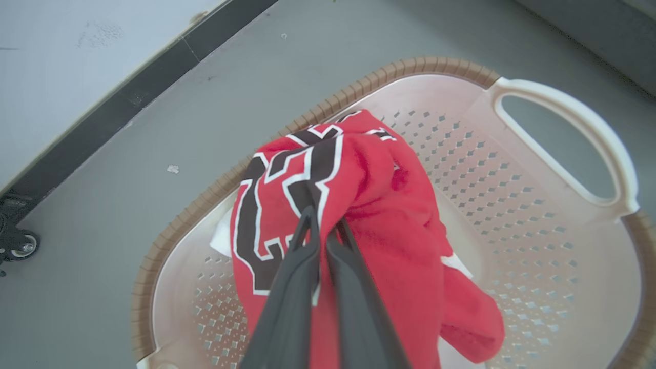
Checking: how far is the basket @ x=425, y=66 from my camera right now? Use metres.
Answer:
0.160 metres
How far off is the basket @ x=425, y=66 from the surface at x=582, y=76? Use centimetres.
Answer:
30.4 centimetres
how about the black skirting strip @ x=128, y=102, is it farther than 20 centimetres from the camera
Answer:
yes
